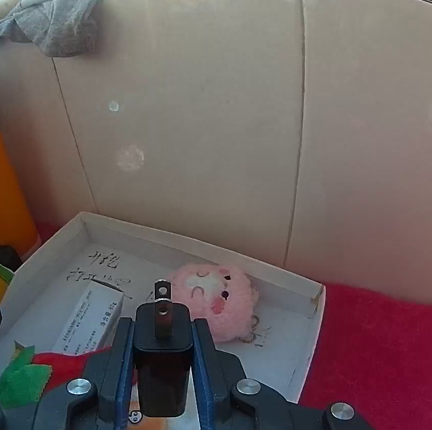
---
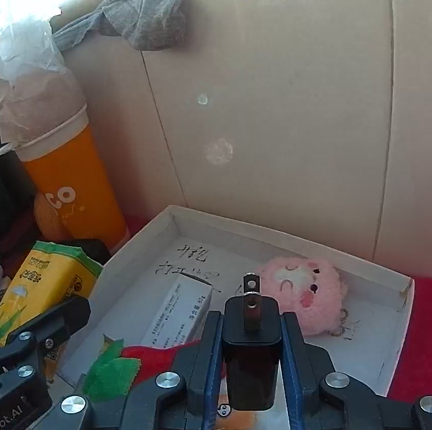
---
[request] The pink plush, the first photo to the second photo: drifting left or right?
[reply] right
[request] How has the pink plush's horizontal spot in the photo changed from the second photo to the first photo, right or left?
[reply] left
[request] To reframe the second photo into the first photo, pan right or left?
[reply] right
